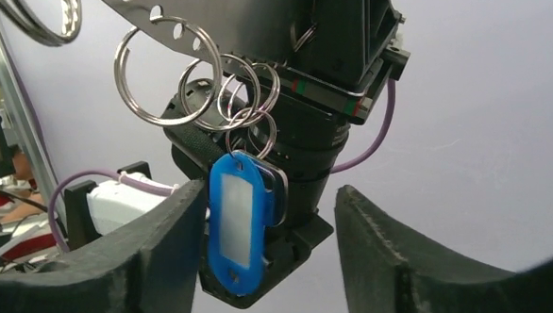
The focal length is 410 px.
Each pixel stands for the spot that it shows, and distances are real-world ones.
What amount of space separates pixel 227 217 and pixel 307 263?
687 mm

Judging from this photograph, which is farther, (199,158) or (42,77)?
(42,77)

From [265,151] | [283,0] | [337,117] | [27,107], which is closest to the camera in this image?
[283,0]

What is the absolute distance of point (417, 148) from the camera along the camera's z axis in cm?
74.5

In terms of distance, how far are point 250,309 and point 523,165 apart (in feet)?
1.920

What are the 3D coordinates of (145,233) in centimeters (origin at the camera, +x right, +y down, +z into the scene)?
(-3.1, 1.8, 9.6)

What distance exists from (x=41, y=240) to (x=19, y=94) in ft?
0.836

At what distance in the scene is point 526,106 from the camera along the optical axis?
727mm

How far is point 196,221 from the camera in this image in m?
0.134

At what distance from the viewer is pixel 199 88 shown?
282 millimetres

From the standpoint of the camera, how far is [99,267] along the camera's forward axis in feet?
0.242

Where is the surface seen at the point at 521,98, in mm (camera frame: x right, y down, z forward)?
(440, -105, 725)

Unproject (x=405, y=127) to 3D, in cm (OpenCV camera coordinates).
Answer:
(23.4, -5.3, 73.8)

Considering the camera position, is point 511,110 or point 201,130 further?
point 511,110

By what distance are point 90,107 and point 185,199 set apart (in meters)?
0.680

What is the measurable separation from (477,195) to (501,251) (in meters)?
0.122

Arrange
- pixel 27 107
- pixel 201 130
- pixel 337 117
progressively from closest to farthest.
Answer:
1. pixel 337 117
2. pixel 201 130
3. pixel 27 107

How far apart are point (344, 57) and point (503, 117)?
68.8cm

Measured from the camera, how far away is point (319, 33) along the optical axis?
0.524 ft

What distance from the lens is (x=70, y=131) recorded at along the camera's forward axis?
0.733 meters

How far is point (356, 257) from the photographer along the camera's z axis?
11.2 centimetres

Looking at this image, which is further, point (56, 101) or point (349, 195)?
point (56, 101)

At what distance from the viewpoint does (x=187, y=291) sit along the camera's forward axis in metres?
0.124
